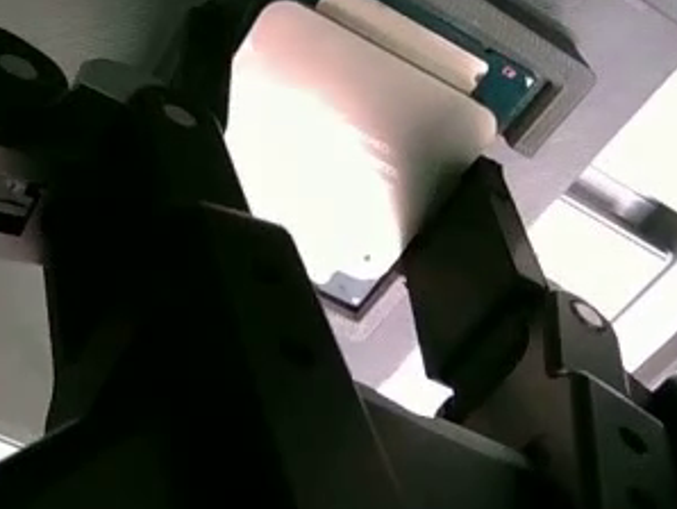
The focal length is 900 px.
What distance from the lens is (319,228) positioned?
0.500 feet

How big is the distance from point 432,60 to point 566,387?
0.057 metres

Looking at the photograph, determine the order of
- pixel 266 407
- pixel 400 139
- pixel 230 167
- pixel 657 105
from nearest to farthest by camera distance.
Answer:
pixel 266 407
pixel 230 167
pixel 400 139
pixel 657 105

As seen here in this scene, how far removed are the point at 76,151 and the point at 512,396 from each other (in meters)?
0.063

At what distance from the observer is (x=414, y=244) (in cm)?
15.7

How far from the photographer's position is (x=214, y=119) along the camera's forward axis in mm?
117

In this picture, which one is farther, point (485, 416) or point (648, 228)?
point (648, 228)

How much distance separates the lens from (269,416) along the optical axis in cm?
7.3

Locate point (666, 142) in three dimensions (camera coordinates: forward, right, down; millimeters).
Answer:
(171, 60, -21)

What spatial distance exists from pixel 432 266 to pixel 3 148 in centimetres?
7.5

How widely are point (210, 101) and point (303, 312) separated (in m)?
0.049

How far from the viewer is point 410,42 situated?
0.136 meters

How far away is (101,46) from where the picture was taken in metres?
0.145

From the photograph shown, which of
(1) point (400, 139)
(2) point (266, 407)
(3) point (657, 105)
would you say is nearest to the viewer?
(2) point (266, 407)

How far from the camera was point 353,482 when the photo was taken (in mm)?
72

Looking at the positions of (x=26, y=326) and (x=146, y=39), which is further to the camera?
(x=26, y=326)

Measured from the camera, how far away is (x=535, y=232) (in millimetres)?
180

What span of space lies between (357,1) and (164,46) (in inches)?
1.36

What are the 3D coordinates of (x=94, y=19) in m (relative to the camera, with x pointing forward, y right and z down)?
(0.142, -0.040, -0.038)

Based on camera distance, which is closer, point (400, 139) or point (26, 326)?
point (400, 139)

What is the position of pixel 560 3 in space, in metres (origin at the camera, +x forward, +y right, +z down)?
(0.145, 0.035, -0.040)

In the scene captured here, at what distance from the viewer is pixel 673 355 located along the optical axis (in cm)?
20.3
